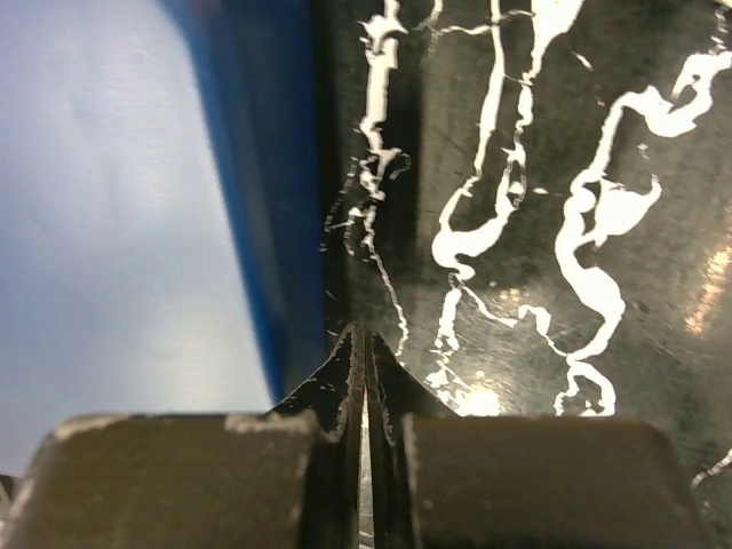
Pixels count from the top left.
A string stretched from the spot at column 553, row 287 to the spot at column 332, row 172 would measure 85 mm.
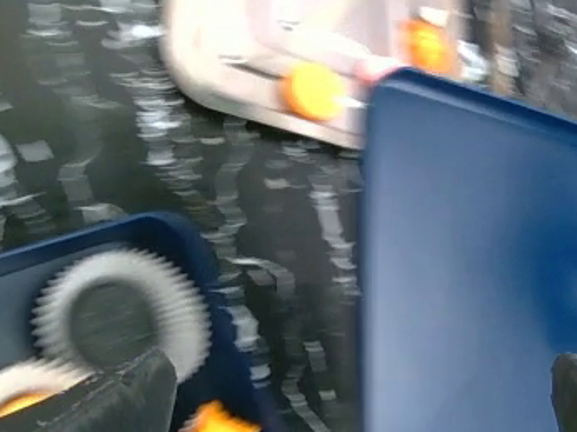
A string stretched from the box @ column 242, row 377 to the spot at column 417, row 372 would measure 114 mm.
